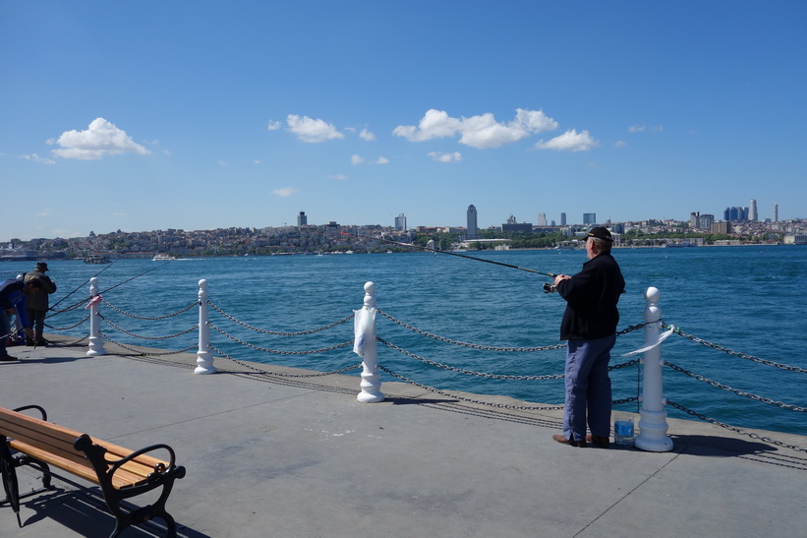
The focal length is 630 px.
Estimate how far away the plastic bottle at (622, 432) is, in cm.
558.2
